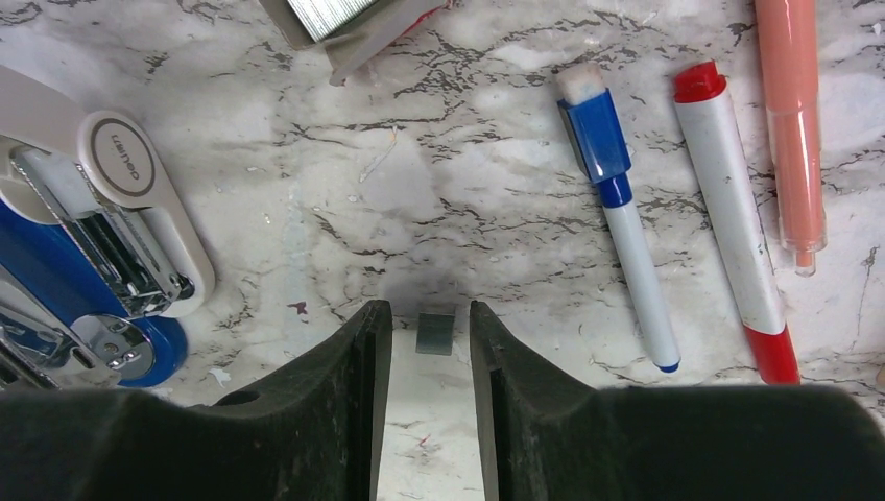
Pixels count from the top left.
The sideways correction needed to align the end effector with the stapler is 9.3 cm to the left.
